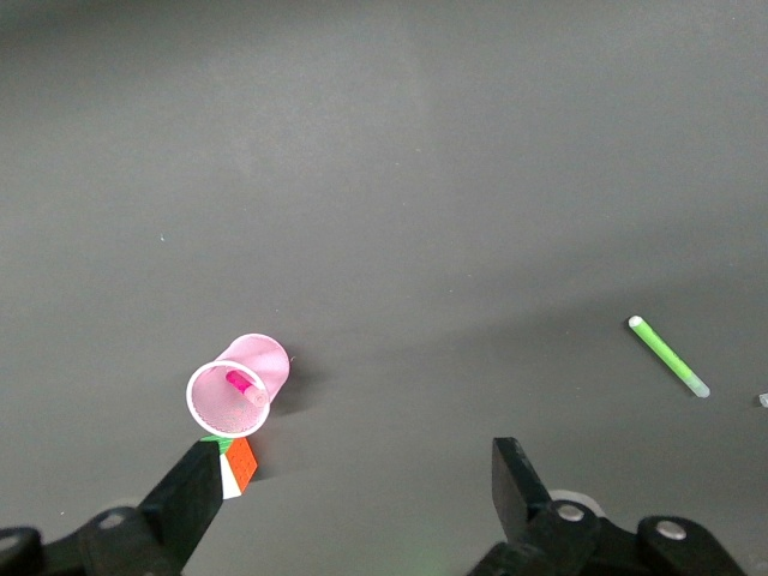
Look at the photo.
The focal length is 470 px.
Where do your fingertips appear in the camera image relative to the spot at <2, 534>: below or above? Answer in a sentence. In the camera image, the fingertips are above the spot at <2, 534>.
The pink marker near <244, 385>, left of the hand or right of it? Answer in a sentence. To line up with the pink marker near <244, 385>, the gripper must shift left.
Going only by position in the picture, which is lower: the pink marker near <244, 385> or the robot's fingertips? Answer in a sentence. The robot's fingertips are lower in the picture.
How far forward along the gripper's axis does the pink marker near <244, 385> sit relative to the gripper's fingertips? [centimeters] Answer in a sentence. Along the tool axis, the pink marker near <244, 385> sits beyond the tool tip by 35 cm.
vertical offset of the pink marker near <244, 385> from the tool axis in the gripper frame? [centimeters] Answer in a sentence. The gripper's vertical error to the pink marker near <244, 385>, expressed in its own frame, is 7 cm down.
